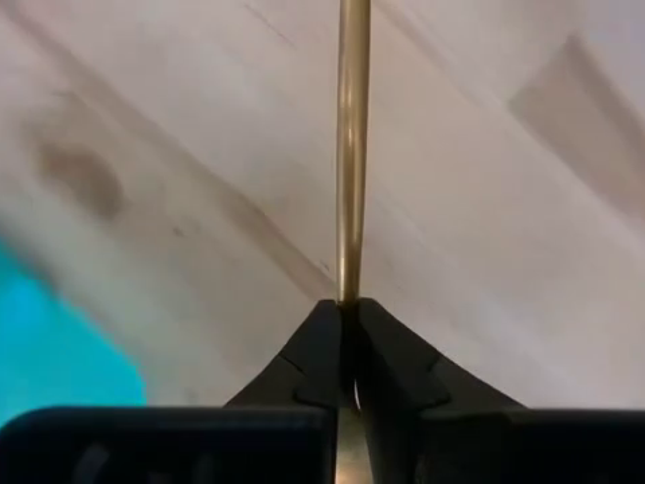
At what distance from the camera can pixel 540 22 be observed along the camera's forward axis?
0.136 m

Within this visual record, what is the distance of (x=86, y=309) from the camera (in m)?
0.148

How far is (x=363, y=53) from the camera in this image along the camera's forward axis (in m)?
0.137

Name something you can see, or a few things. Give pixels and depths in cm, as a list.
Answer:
- gold spoon (351, 148): 14.1 cm

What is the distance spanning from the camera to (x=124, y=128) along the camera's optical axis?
0.459ft

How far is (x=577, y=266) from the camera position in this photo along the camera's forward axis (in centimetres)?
14.6

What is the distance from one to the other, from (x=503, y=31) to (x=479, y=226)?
0.061 meters

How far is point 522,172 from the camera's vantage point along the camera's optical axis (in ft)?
0.467

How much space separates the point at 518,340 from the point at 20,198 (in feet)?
0.577

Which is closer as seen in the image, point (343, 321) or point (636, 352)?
point (343, 321)

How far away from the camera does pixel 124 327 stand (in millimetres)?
149

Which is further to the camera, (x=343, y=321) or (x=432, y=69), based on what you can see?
(x=432, y=69)

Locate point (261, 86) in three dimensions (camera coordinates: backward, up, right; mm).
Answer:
(-139, 50, -20)

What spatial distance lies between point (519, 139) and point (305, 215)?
73 millimetres

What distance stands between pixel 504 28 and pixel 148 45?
0.112 m

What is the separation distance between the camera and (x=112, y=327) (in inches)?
5.88

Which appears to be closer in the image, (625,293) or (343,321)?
(343,321)

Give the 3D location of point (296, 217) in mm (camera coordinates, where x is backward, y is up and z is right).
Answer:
(-144, 8, -9)
